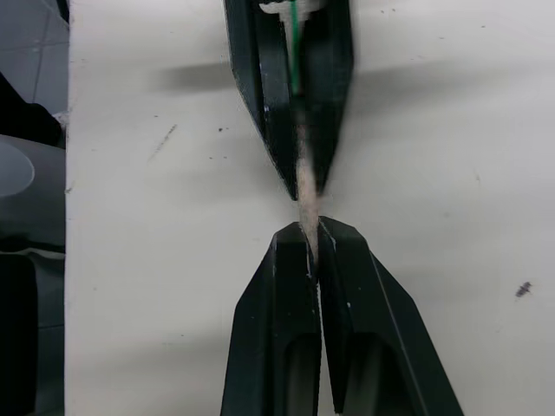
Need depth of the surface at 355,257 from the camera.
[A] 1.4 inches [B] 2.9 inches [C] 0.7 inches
B
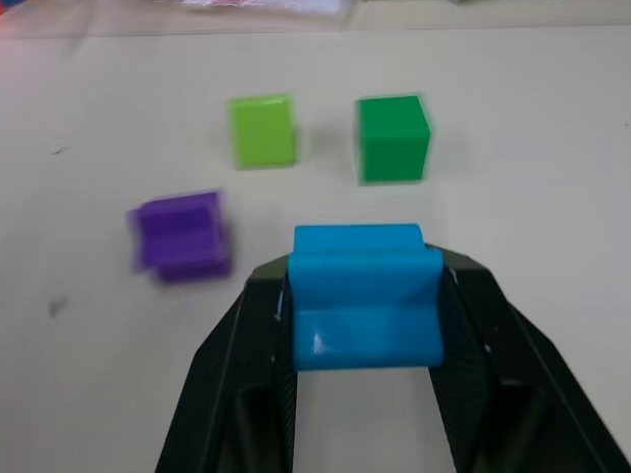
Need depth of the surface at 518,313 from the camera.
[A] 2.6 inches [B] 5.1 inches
A
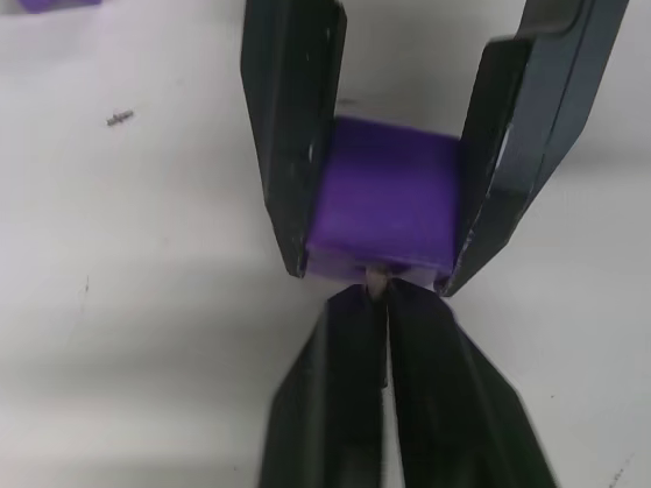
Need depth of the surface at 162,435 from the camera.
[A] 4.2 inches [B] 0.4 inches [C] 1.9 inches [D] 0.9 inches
A
